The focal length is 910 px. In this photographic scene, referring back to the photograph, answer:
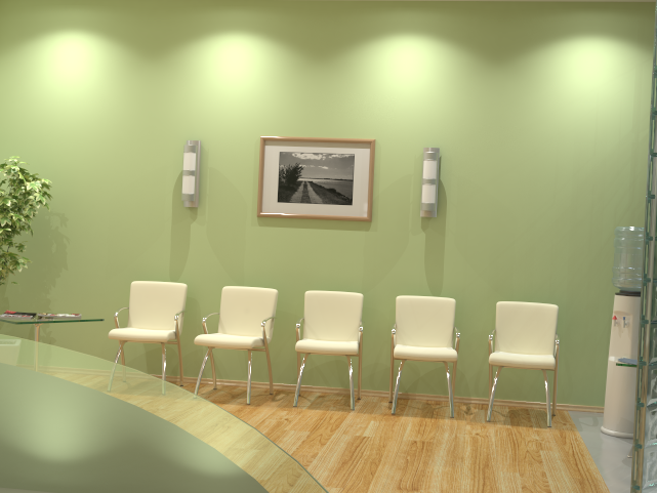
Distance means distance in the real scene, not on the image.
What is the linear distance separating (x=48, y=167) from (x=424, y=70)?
3453 millimetres

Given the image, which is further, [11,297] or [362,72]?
[11,297]

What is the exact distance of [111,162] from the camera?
8.09 meters

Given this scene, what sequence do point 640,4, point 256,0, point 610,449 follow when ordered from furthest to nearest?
point 256,0, point 640,4, point 610,449

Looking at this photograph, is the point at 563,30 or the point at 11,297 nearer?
the point at 563,30

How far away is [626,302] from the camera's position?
6.49 meters

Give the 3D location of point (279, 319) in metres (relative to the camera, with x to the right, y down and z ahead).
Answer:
(-0.42, 0.63, 7.85)

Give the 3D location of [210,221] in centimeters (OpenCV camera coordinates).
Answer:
(-103, -21, 795)

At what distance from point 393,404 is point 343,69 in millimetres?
2853

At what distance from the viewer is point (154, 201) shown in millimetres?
8025

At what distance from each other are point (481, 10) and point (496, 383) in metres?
3.08

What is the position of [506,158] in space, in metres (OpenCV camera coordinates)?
(1.48, -0.73, 7.52)

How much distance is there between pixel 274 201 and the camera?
7847 mm

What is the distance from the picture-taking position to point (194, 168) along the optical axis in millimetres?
7840

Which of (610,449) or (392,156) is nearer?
(610,449)

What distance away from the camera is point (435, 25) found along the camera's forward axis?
762 centimetres

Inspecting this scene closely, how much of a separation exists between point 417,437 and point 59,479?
18.5ft

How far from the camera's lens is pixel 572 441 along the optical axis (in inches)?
247

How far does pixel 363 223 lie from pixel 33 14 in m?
3.54

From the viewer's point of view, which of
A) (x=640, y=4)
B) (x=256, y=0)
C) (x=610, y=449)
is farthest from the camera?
(x=256, y=0)

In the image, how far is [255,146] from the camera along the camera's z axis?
25.8 feet

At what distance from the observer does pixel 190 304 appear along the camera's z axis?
314 inches

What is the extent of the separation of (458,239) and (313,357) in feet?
5.24
